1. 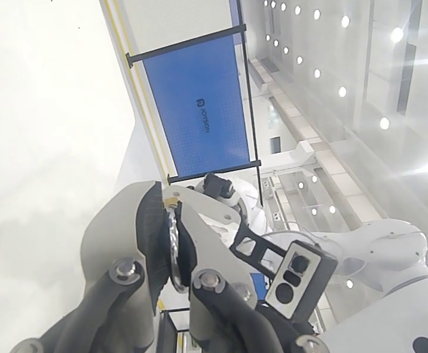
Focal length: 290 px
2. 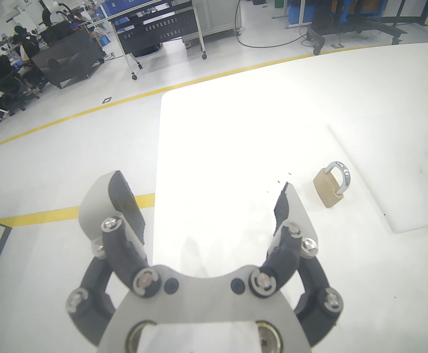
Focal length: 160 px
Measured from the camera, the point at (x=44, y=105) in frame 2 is 2.66 m away.
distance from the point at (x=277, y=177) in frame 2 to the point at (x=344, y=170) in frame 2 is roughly 0.09 m
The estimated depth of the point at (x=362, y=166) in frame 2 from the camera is 0.23 m.
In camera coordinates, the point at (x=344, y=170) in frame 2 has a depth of 0.17 m.
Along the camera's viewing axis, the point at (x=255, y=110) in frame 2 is 0.35 m out.
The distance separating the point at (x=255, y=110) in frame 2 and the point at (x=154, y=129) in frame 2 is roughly 1.36 m.
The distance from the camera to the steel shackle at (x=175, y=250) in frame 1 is 0.12 m.
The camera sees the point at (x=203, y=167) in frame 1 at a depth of 3.64 m.
